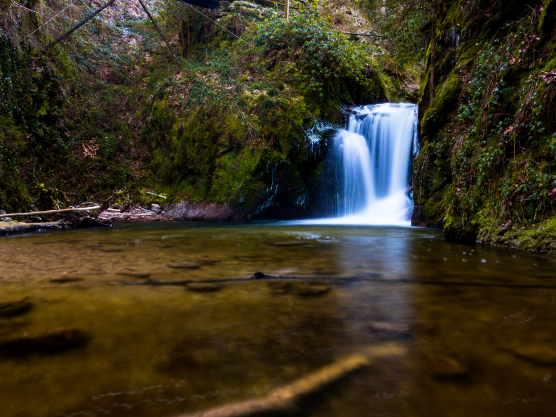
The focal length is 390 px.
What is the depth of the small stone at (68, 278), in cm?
381.1
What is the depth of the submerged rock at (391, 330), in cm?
248.6
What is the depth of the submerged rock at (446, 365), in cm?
193.9
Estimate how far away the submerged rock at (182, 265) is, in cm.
451.6
